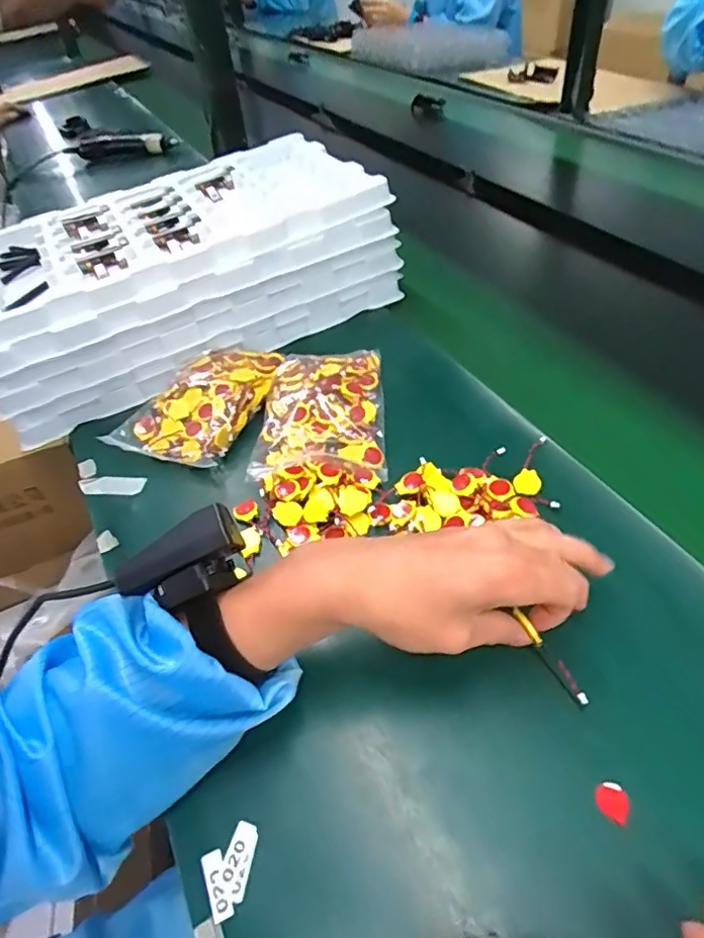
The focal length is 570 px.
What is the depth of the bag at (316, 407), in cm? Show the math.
Edges: (248, 464), (386, 463)
Actual size ≈ 12.4 cm
Size in pixels = √((386 − 248)² + (464 − 463)²) = 138 px
Distance from the camera = focal length × actual size ÷ size in pixels = 570 × 12.4 ÷ 138 = 51.2 cm
